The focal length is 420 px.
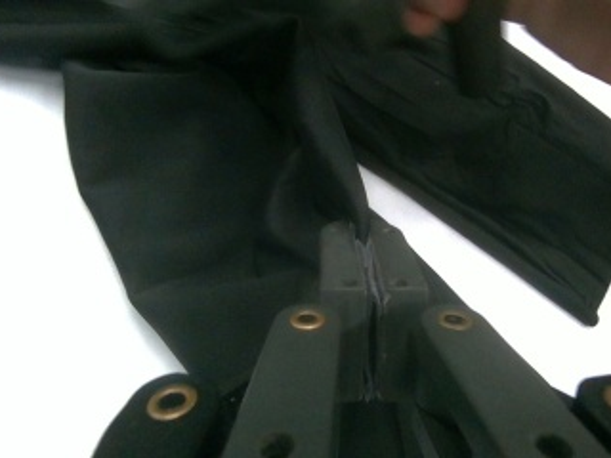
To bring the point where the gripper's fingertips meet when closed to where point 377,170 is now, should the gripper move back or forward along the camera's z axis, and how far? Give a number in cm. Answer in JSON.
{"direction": "forward", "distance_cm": 7.7}

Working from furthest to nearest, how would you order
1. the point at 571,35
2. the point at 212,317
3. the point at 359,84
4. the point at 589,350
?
the point at 359,84 → the point at 589,350 → the point at 571,35 → the point at 212,317

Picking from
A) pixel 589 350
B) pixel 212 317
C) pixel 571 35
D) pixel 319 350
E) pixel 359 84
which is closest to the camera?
pixel 319 350

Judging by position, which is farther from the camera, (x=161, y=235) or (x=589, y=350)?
(x=589, y=350)

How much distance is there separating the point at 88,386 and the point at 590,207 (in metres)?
0.238

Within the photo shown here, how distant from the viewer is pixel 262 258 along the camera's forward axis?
5.44 inches

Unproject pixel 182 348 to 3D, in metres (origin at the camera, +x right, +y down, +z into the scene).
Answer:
(-0.030, 0.029, 0.102)

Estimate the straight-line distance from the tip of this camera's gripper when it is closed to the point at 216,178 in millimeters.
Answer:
66

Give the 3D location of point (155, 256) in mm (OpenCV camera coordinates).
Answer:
(-43, 8, 120)

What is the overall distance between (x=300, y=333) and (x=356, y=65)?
0.634ft

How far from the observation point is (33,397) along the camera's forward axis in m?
0.110

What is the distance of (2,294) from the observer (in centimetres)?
12.2

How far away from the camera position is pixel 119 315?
0.126 meters

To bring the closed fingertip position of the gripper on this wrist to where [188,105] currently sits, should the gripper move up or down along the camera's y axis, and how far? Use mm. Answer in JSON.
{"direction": "up", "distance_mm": 57}

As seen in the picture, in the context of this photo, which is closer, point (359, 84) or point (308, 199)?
point (308, 199)

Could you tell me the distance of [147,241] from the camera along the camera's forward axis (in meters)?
0.123

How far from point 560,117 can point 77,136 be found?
0.261 metres

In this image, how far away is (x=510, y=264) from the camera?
0.181m

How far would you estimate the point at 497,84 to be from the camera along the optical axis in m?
0.177

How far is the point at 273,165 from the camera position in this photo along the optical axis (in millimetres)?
167

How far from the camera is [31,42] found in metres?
0.164

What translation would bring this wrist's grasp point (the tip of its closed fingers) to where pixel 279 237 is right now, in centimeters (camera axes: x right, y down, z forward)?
(-2.1, -0.5, 2.7)

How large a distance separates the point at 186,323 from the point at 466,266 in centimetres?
12.2

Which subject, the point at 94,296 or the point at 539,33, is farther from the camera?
the point at 539,33

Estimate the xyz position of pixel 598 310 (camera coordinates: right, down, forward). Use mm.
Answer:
(132, 37, 182)

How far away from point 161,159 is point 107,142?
1.8cm

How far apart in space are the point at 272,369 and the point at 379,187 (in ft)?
0.451
